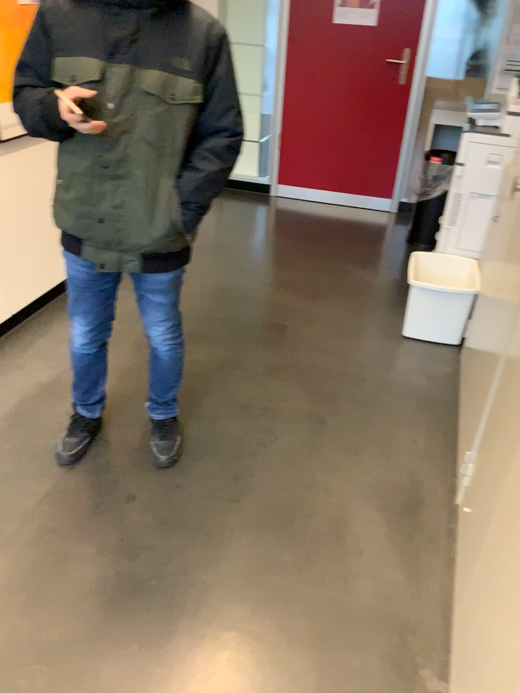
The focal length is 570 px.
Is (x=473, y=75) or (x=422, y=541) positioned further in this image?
(x=473, y=75)

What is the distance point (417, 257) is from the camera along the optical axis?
3027 mm

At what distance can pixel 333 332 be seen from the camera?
289cm

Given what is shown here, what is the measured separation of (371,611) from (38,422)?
4.53 ft

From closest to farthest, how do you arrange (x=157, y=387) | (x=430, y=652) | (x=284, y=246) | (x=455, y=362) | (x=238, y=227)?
(x=430, y=652) → (x=157, y=387) → (x=455, y=362) → (x=284, y=246) → (x=238, y=227)

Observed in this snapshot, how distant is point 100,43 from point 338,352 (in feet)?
5.67

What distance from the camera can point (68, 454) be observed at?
204 cm

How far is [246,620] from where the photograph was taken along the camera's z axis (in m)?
1.54

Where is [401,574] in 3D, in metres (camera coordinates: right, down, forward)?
(0.42, 0.69, 1.69)

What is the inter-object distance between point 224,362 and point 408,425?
85 cm

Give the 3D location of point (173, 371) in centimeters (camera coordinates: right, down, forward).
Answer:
(-30, 11, 202)

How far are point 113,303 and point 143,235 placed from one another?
1.35m

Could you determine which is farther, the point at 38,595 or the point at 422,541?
the point at 422,541

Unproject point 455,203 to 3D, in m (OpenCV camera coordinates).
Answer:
(1.04, -0.72, 3.06)

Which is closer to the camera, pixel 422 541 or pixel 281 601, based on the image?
pixel 281 601

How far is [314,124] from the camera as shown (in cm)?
442

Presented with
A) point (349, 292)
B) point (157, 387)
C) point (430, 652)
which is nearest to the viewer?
point (430, 652)

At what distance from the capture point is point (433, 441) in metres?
2.21

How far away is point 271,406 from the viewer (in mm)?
2361

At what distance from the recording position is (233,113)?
152 centimetres

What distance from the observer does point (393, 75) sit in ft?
13.4

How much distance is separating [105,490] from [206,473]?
1.12 ft

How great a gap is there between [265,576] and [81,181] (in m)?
1.22
